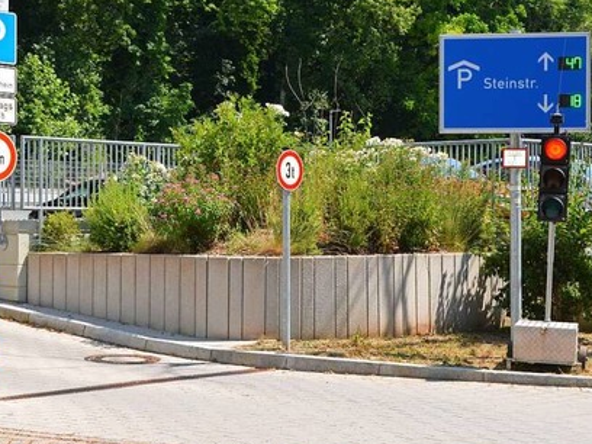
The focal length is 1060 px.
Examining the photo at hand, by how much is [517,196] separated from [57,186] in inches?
329

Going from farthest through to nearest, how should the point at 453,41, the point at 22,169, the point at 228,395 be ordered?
the point at 22,169
the point at 453,41
the point at 228,395

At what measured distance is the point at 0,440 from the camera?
8990 mm

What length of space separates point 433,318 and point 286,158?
3725 millimetres

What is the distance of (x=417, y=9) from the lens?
5013 cm

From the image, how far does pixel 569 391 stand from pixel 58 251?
8611 mm

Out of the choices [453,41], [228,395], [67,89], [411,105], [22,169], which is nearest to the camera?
[228,395]

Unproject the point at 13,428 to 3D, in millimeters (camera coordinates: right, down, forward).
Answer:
(-2508, 1837, 9427)

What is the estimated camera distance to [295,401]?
1147cm

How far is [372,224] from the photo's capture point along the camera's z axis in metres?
16.0

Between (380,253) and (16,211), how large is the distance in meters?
6.45

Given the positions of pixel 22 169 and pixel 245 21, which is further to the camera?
pixel 245 21

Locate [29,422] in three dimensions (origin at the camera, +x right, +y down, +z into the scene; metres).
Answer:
(-2.45, 1.85, 9.76)

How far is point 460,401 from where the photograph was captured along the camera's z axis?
1177 cm

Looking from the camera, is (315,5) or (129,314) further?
(315,5)

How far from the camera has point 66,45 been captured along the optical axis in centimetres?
4531

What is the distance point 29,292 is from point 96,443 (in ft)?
28.9

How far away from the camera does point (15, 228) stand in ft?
56.6

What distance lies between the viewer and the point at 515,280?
1379 centimetres

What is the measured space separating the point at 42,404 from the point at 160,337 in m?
4.44

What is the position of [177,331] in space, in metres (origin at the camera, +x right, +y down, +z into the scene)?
(-1.73, 1.60, 15.56)

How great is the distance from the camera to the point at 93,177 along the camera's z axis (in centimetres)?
1863

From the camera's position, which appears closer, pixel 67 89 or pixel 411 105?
pixel 67 89
